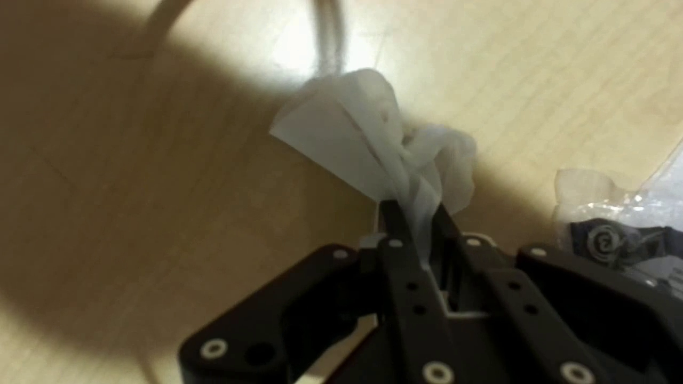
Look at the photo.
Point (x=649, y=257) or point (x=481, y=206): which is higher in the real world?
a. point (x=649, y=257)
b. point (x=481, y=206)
a
